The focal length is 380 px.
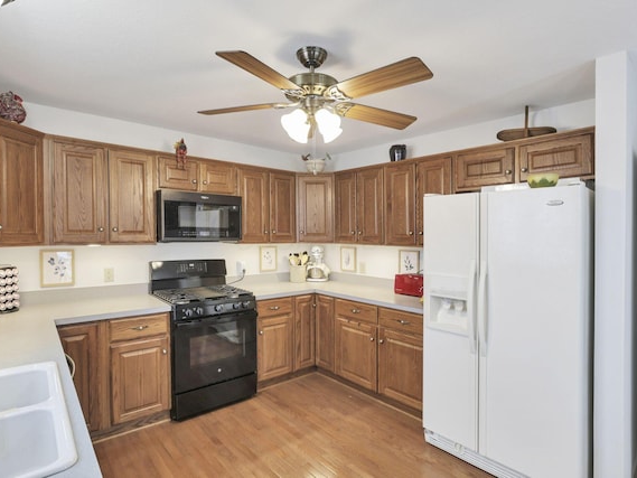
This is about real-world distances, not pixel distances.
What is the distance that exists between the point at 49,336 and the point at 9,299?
2.79 feet

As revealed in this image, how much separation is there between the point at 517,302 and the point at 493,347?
1.00ft

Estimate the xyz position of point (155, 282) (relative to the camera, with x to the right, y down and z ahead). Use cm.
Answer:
(-142, 38, 322)

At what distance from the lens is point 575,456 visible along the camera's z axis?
6.39 feet

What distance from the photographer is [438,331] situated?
2.48m

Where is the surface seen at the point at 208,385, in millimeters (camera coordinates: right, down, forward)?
(-863, 1151, 2925)

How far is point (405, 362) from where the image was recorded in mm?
2917

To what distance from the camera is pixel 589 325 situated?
2057 mm

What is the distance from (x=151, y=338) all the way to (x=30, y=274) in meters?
1.03

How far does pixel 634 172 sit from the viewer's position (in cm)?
214

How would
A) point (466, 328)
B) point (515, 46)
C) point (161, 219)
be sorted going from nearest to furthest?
point (515, 46), point (466, 328), point (161, 219)

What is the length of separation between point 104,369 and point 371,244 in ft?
7.83

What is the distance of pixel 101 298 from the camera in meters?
2.97

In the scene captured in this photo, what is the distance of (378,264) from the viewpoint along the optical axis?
3.89 meters

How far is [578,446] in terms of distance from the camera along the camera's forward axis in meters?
1.95

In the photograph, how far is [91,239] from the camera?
2744 mm

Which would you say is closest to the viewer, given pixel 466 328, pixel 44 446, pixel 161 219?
pixel 44 446

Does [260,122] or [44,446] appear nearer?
[44,446]

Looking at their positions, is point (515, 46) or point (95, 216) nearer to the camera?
point (515, 46)

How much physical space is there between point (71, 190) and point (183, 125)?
3.36ft

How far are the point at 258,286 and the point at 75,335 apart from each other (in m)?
1.71

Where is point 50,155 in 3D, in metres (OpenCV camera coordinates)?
(-1.86, -0.58, 2.56)

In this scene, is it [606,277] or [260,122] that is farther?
[260,122]
